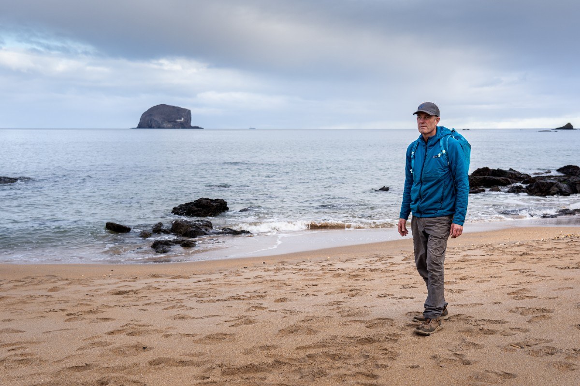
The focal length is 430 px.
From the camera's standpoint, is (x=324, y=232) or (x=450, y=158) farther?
(x=324, y=232)

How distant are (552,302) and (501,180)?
2488cm

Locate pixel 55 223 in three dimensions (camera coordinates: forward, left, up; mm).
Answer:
(16719, 9033, -1165)

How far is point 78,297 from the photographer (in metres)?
7.06

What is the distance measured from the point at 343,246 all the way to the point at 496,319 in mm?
7927

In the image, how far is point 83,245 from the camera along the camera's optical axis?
13.7 meters

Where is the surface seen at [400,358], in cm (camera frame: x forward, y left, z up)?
(392, -100, -150)

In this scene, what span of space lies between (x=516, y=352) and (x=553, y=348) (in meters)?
0.33

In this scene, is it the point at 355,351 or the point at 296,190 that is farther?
the point at 296,190

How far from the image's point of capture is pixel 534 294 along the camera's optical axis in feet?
18.1

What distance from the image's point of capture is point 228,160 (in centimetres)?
5219

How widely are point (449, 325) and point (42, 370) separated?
4025mm

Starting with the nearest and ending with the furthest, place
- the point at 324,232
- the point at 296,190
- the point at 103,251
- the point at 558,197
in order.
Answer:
1. the point at 103,251
2. the point at 324,232
3. the point at 558,197
4. the point at 296,190

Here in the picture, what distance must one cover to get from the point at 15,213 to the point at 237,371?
18648 millimetres

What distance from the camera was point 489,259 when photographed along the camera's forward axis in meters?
8.69

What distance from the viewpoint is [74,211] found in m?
19.4

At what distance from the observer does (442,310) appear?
4730mm

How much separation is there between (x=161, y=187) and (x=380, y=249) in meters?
19.7

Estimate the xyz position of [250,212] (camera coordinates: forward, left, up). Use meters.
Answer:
(19.86, 1.83, -0.90)

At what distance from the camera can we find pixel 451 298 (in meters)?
5.73

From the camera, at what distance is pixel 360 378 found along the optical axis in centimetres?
359

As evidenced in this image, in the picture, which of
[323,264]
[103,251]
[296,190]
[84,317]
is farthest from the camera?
[296,190]

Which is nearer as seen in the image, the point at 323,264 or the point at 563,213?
the point at 323,264
